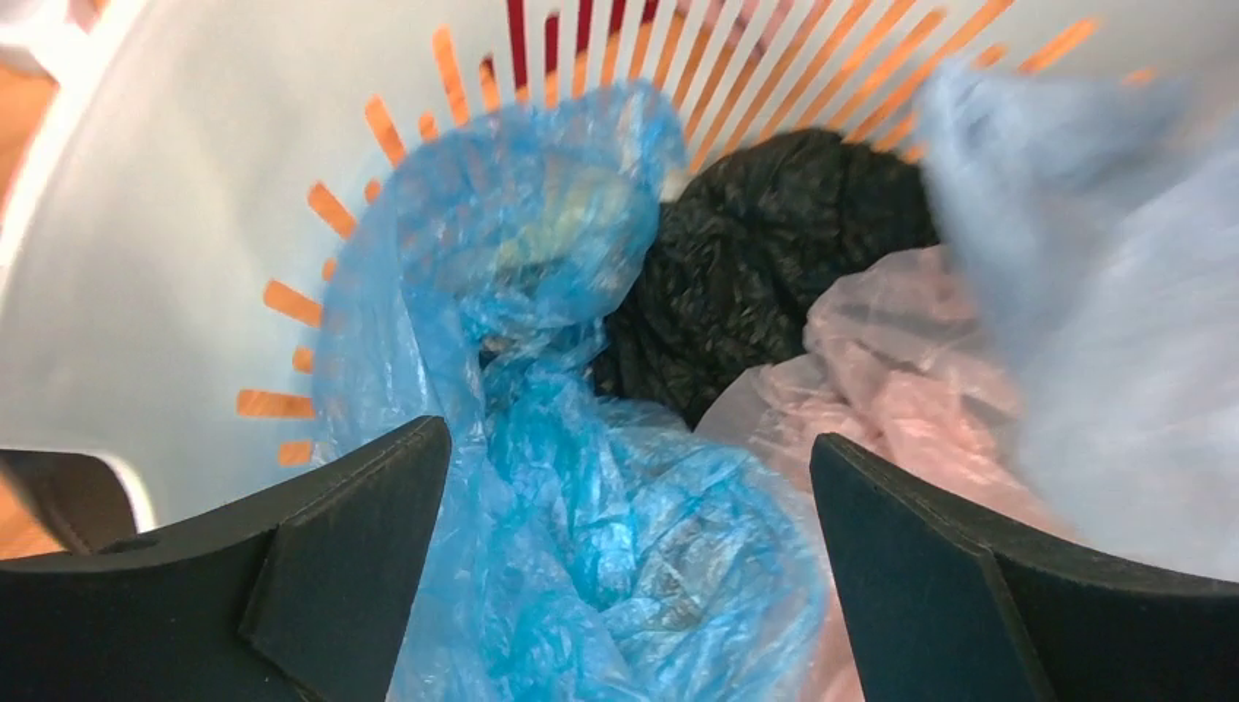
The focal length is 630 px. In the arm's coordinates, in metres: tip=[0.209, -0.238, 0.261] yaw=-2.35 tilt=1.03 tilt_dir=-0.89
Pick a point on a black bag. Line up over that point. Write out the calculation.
Black bag: pixel (760, 263)
Going straight down, the gripper lands at: (583, 441)
Offset right in the picture: about 0.095 m
Offset up in the picture: about 0.094 m
Picture right, in the arm's axes = (cos(yaw), sin(yaw)) = (cos(-2.35), sin(-2.35)) = (-0.703, -0.711)
Picture up, in the arm's axes = (-sin(yaw), cos(yaw)) = (0.711, -0.703)
Move = offset right * picture right + offset up * picture up = 0.095 * (-0.703, -0.711) + 0.094 * (0.711, -0.703) = (0.000, -0.134) m
Goal = tip + move = (0.209, -0.238) + (0.000, -0.134) = (0.209, -0.372) m
Length of the move = sqrt(0.000^2 + (-0.134)^2) = 0.134 m
Already lined up (within 0.02 m)? 0.134 >= 0.02, so no
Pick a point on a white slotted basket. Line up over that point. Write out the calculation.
White slotted basket: pixel (161, 234)
Going straight down, the gripper lands at: (583, 441)
Offset right in the picture: about -0.089 m
Offset up in the picture: about 0.032 m
Picture right, in the arm's axes = (cos(yaw), sin(yaw)) = (cos(-2.35), sin(-2.35)) = (-0.703, -0.711)
Picture up, in the arm's axes = (-sin(yaw), cos(yaw)) = (0.711, -0.703)
Move = offset right * picture right + offset up * picture up = -0.089 * (-0.703, -0.711) + 0.032 * (0.711, -0.703) = (0.085, 0.041) m
Goal = tip + move = (0.209, -0.238) + (0.085, 0.041) = (0.294, -0.197) m
Length of the move = sqrt(0.085^2 + 0.041^2) = 0.094 m
Already lined up (within 0.02 m)? 0.094 >= 0.02, so no
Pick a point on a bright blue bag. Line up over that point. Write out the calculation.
Bright blue bag: pixel (585, 512)
Going straight down, the gripper lands at: (583, 441)
Offset right in the picture: about 0.001 m
Offset up in the picture: about -0.028 m
Picture right, in the arm's axes = (cos(yaw), sin(yaw)) = (cos(-2.35), sin(-2.35)) = (-0.703, -0.711)
Picture up, in the arm's axes = (-sin(yaw), cos(yaw)) = (0.711, -0.703)
Move = offset right * picture right + offset up * picture up = 0.001 * (-0.703, -0.711) + (-0.028) * (0.711, -0.703) = (-0.021, 0.019) m
Goal = tip + move = (0.209, -0.238) + (-0.021, 0.019) = (0.188, -0.219) m
Length of the move = sqrt((-0.021)^2 + 0.019^2) = 0.028 m
Already lined up (within 0.02 m)? 0.028 >= 0.02, so no
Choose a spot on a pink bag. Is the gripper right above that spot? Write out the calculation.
Pink bag: pixel (891, 380)
Going straight down, the gripper lands at: (583, 441)
Offset right in the picture: about 0.140 m
Offset up in the picture: about 0.030 m
Picture right, in the arm's axes = (cos(yaw), sin(yaw)) = (cos(-2.35), sin(-2.35)) = (-0.703, -0.711)
Picture up, in the arm's axes = (-sin(yaw), cos(yaw)) = (0.711, -0.703)
Move = offset right * picture right + offset up * picture up = 0.140 * (-0.703, -0.711) + 0.030 * (0.711, -0.703) = (-0.077, -0.121) m
Goal = tip + move = (0.209, -0.238) + (-0.077, -0.121) = (0.132, -0.359) m
Length of the move = sqrt((-0.077)^2 + (-0.121)^2) = 0.143 m
Lined up (within 0.02 m)? 0.143 >= 0.02, so no
